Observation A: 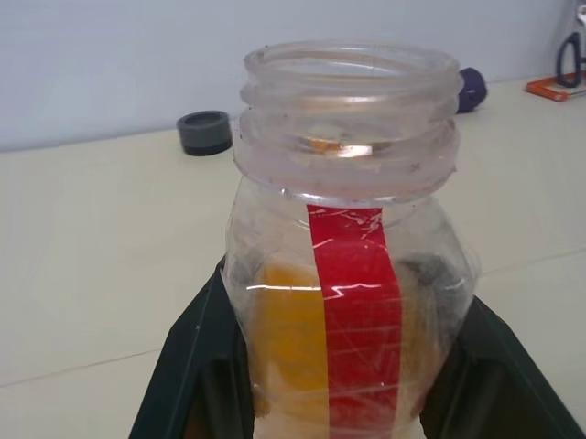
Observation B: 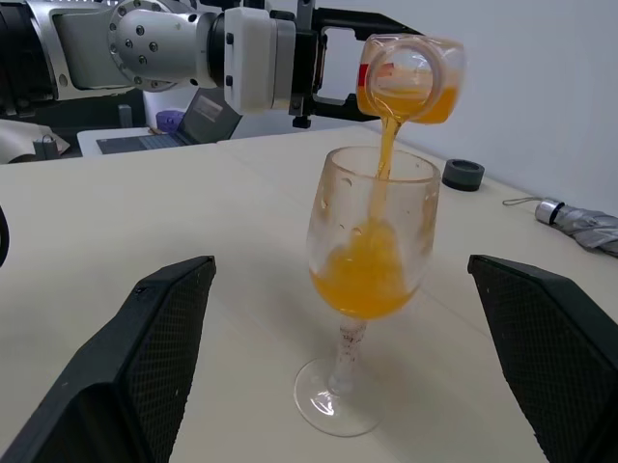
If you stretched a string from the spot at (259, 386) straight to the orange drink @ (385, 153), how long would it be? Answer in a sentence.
That's roughly 18.3 centimetres.
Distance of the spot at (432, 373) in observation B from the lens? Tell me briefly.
Roughly 29.5 centimetres from the viewpoint.
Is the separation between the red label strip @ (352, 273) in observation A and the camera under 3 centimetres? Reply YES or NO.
NO
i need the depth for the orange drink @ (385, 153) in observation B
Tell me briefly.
Maybe 20.6 centimetres.
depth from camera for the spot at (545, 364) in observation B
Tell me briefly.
Somewhere near 7.2 centimetres.
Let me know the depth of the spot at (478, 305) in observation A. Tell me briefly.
About 7.3 centimetres from the camera.
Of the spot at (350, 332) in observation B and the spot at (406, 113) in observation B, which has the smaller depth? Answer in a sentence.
The spot at (406, 113) in observation B is in front.
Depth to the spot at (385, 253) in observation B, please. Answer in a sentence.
It's about 19.2 centimetres away.
